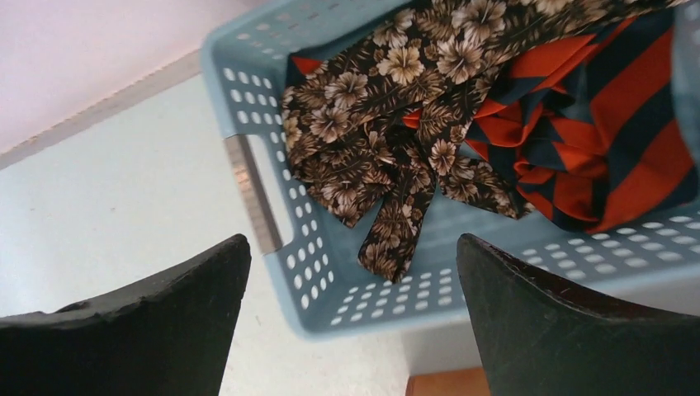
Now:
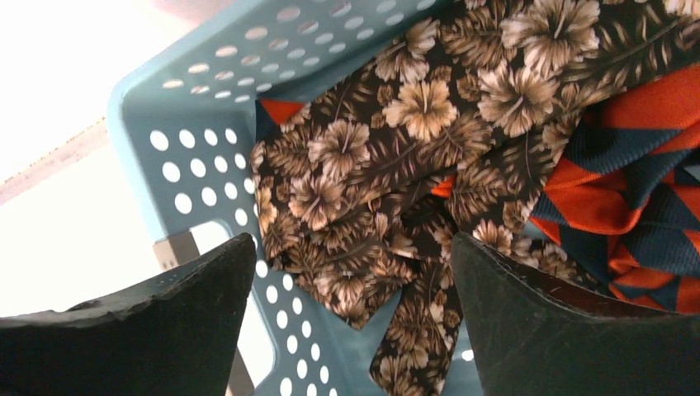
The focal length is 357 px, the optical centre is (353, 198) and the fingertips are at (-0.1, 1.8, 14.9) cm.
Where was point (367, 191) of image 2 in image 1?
[365, 115]
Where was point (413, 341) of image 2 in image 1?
[389, 231]
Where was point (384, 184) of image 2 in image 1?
[376, 111]
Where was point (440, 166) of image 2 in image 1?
[412, 101]
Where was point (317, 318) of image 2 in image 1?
[320, 221]
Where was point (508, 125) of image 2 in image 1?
[455, 76]
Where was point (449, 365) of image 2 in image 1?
[414, 252]
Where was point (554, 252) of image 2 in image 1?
[484, 166]
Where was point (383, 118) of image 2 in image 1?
[377, 70]
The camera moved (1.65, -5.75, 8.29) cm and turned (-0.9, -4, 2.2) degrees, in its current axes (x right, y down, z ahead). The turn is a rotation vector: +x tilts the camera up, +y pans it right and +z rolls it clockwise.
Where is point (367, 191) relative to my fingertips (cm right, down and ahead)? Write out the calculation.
In image 1: (365, 115)
Lens distortion: small
Without the rotation = (365, 115) rotated by (0.9, 4, -2.2) degrees = (387, 108)
Shift in y = 108 - 191 = -83 px
Pixels from centre = 108 - 198 = -90 px
Depth = (focal length * move down - pixels from centre * move ahead) / shift = (357 * (-5.75) - (-90) * 8.29) / (-83) = (-2052.75 - (-746.1)) / (-83) = -1306.65 / (-83) = 15.7 cm
Right of the camera = (x - centre x) * depth / focal length = (367 - 353) * 15.7 / 357 = 0.6 cm
Down from the camera = (y - centre y) * depth / focal length = (191 - 198) * 15.7 / 357 = -0.3 cm
From the fingertips = (right, down, depth) - fingertips = (0.6, -0.3, 15.7) - (-0.1, 1.8, 14.9) = (0.7, -2.1, 0.8) cm
If I closed now, would that point be between the fingertips? no
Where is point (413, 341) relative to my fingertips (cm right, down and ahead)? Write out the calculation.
In image 1: (389, 231)
Lens distortion: small
Without the rotation = (389, 231) rotated by (0.9, 4, -2.2) degrees = (415, 224)
Shift in y = 224 - 341 = -117 px
Pixels from centre = 224 - 198 = 26 px
Depth = (focal length * move down - pixels from centre * move ahead) / shift = (357 * (-5.75) - 26 * 8.29) / (-117) = (-2052.75 - 215.54) / (-117) = -2268.29 / (-117) = 19.4 cm
Right of the camera = (x - centre x) * depth / focal length = (413 - 353) * 19.4 / 357 = 3.3 cm
Down from the camera = (y - centre y) * depth / focal length = (341 - 198) * 19.4 / 357 = 7.8 cm
From the fingertips = (right, down, depth) - fingertips = (3.3, 7.8, 19.4) - (-0.1, 1.8, 14.9) = (3.4, 6.0, 4.5) cm
If I closed now, would that point be between the fingertips? no
